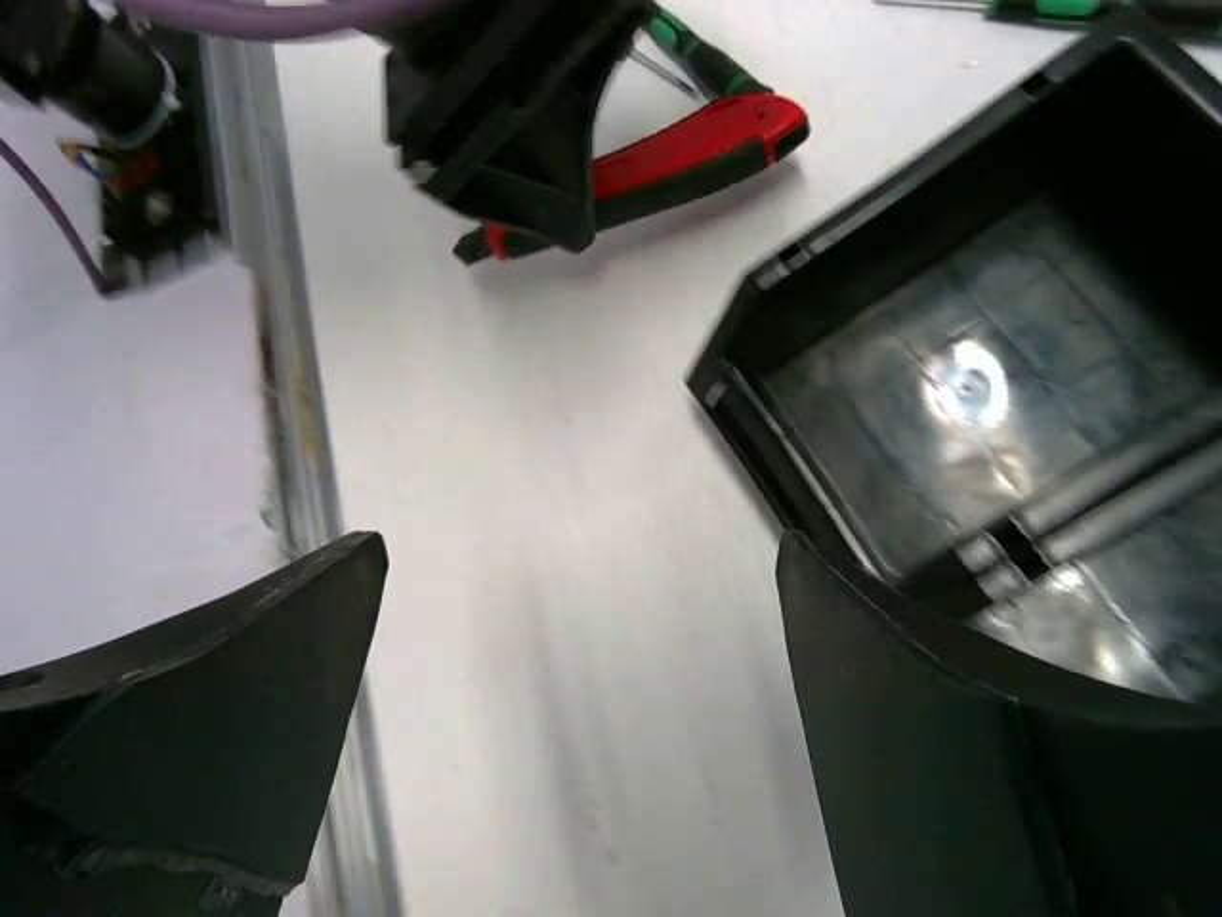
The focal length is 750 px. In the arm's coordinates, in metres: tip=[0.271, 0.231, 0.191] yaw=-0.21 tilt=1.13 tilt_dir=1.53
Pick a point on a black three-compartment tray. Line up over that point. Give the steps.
Black three-compartment tray: pixel (965, 383)
Spot straight below the gripper: (735, 596)
Error right in the picture ≈ 0.094 m
Error up in the picture ≈ 0.083 m
Picture right, in the arm's axes = (cos(yaw), sin(yaw)) = (cos(-0.21), sin(-0.21)) = (0.978, -0.208)
Picture up, in the arm's axes = (-sin(yaw), cos(yaw)) = (0.208, 0.978)
Move = error right × picture right + error up × picture up = 0.094 × (0.978, -0.208) + 0.083 × (0.208, 0.978) = (0.109, 0.062) m
Target = tip + move = (0.271, 0.231) + (0.109, 0.062) = (0.380, 0.293) m
Length of the move = √(0.109² + 0.062²) = 0.125 m
Lined up already (within 0.02 m)? 0.125 ≥ 0.02, so no
